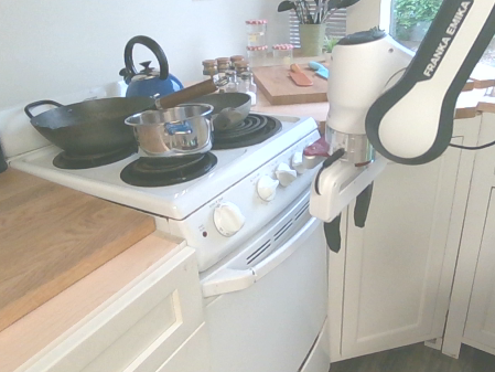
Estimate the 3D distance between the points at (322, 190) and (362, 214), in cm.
18.4
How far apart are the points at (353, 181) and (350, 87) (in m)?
0.16
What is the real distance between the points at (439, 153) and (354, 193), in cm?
20.0
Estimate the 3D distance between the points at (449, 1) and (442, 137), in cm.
14.4
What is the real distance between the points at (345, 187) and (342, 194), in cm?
1.3
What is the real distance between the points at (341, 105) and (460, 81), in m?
0.18
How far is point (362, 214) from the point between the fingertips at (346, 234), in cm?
4.6
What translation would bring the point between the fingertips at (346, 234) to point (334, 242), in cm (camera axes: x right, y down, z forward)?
-2.9, 0.5, -4.7
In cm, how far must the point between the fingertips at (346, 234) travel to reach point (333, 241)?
5.6
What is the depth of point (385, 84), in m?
0.59
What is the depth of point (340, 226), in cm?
69.8
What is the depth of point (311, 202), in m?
0.64
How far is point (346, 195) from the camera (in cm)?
66.3
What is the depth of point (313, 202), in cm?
63.9
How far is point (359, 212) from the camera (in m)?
0.77
